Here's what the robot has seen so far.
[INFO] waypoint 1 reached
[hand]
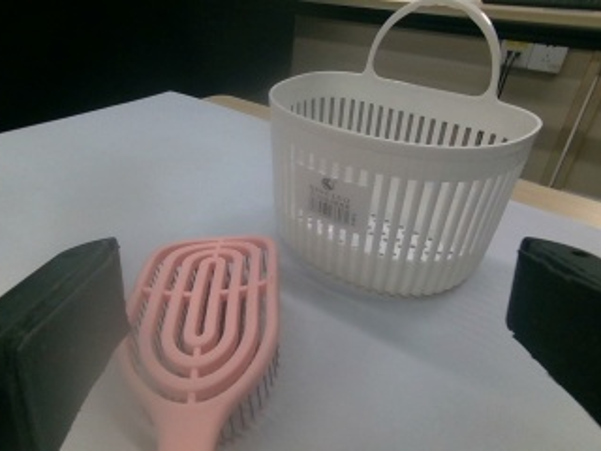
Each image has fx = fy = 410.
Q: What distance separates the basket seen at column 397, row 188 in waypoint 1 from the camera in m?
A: 0.207
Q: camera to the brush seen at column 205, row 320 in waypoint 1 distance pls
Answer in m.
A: 0.186
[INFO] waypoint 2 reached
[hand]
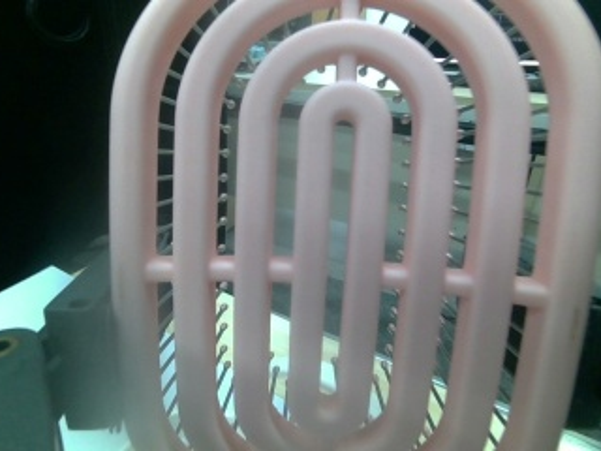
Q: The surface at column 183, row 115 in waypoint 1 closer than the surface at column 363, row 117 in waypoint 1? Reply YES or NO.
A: NO
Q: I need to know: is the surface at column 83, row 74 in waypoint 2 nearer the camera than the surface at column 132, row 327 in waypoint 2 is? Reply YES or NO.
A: NO
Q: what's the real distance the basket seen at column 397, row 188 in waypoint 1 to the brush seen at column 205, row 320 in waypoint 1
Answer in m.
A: 0.113
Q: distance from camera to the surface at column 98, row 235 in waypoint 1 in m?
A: 0.288
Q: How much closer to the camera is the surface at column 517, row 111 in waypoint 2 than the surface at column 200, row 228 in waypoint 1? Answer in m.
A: 0.242
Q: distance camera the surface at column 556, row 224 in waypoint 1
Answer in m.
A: 0.337
